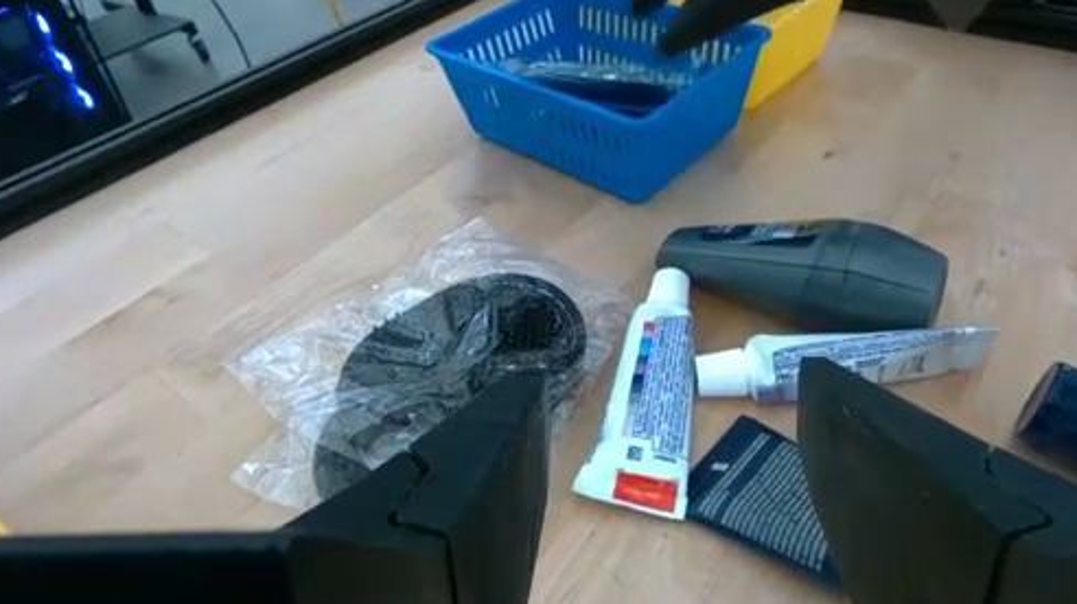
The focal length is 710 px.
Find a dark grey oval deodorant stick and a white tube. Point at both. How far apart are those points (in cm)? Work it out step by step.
Dark grey oval deodorant stick: pixel (839, 274), depth ≈ 26.3 cm
White tube: pixel (633, 471), depth ≈ 24.0 cm
Gap across the image ≈ 10.2 cm
Depth gap = 26.3 - 24.0 = 2.3 cm
Straight-line distance = sqrt(gap across the image^2 + depth gap^2) = sqrt(10.2^2 + 2.3^2) = 10.5 cm
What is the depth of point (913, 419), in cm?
8.3
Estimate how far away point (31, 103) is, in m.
2.10
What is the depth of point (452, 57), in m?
0.38
